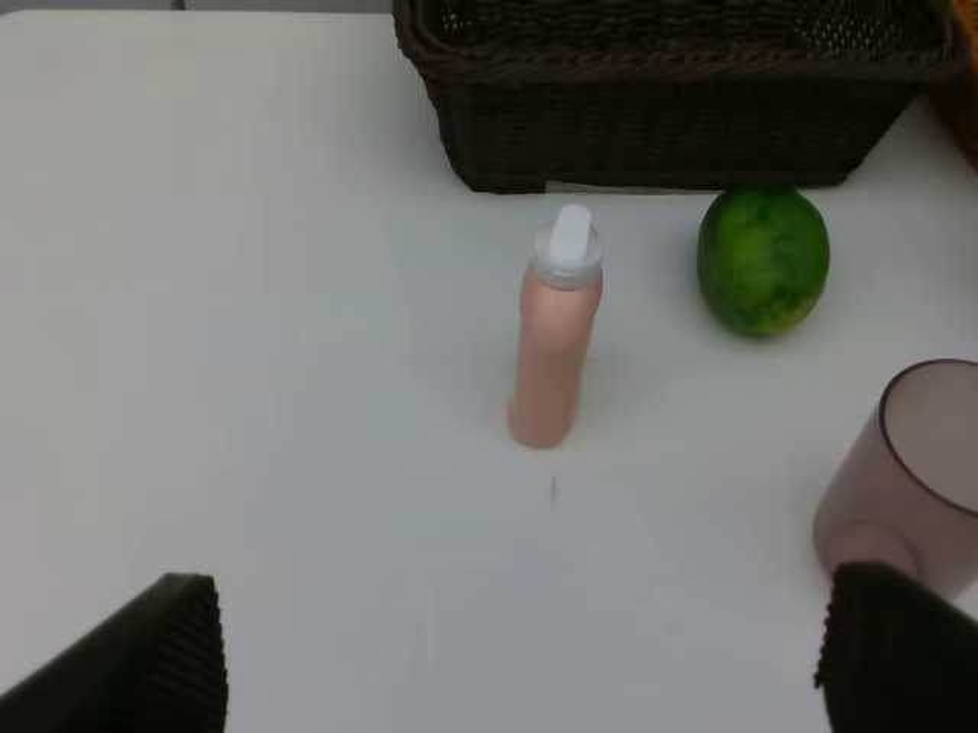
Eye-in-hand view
[request] From this photo, how wide is the green fruit? In cm, please.
[reply] ~6.2 cm
[request] How wide must the gripper open to fit around the pink bottle? In cm, please.
[reply] ~2.9 cm
[request] What depth does the camera see the dark basket at? In cm, please.
[reply] ~48.0 cm
